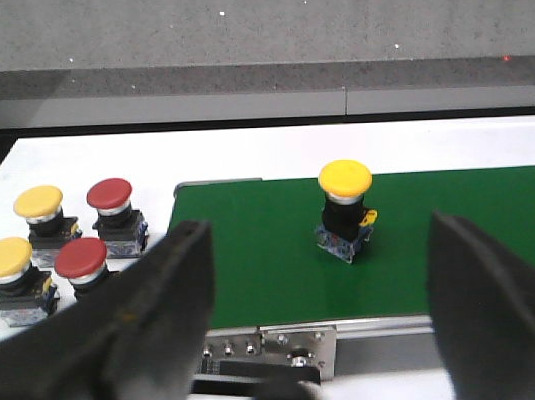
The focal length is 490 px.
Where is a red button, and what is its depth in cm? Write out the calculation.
Position in the image: (111, 192)
Edge pixels: (87, 193), (130, 193)
Apparent size = 130 − 87 = 43 px
Physical size ≈ 3.7 cm
Distance from the camera = focal length × physical size ÷ apparent size = 490 × 3.7 ÷ 43 = 42.2 cm
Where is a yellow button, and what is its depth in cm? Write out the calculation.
Position in the image: (345, 178)
Edge pixels: (318, 178), (371, 178)
Apparent size = 371 − 318 = 53 px
Physical size ≈ 3.8 cm
Distance from the camera = focal length × physical size ÷ apparent size = 490 × 3.8 ÷ 53 = 35.1 cm
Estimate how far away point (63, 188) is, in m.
0.549
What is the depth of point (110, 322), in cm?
7.0
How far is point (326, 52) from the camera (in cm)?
60.3
